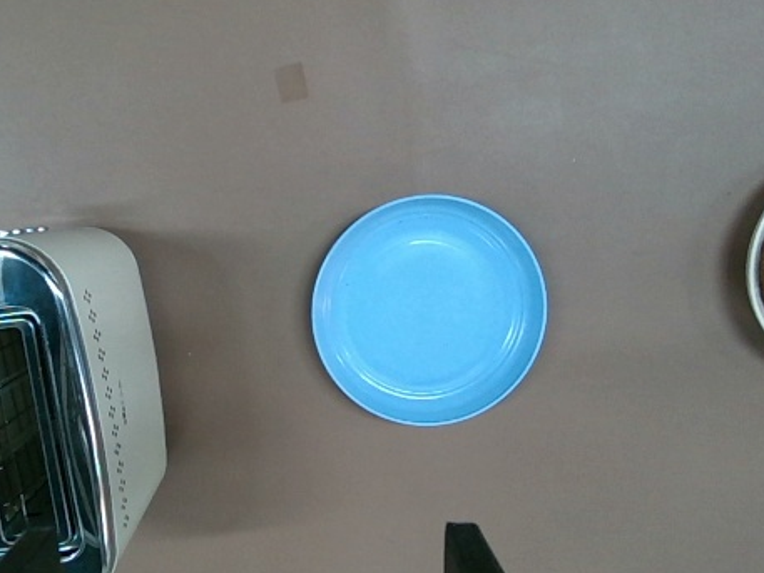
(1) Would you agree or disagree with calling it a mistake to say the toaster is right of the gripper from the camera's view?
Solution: Agree.
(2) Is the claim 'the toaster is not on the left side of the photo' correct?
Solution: No.
